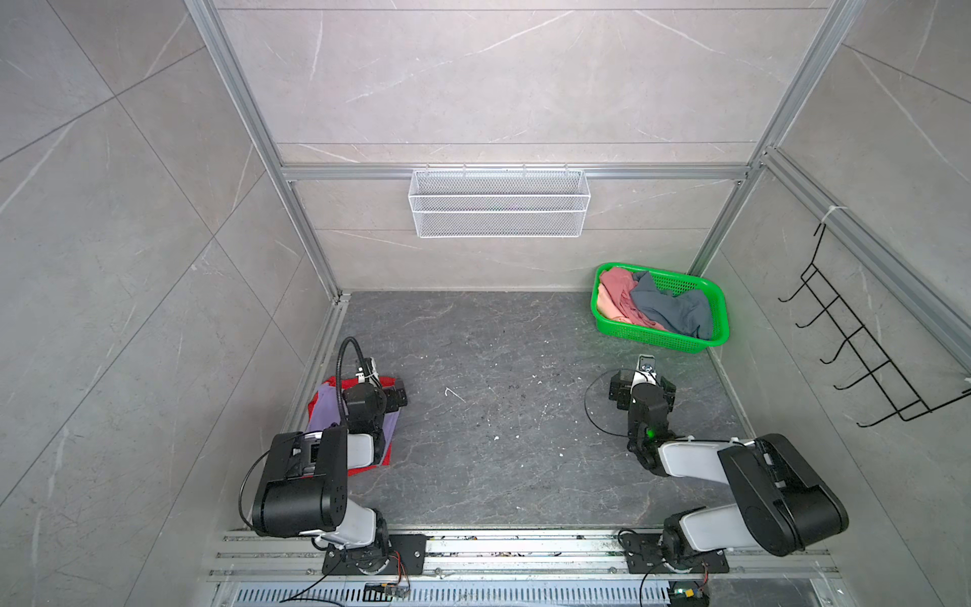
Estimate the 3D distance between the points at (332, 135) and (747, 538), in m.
1.11
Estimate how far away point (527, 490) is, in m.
0.83
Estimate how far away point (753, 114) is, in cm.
84.3
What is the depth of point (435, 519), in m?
0.80
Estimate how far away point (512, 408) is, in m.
0.96
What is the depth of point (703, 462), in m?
0.57
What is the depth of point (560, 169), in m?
0.91
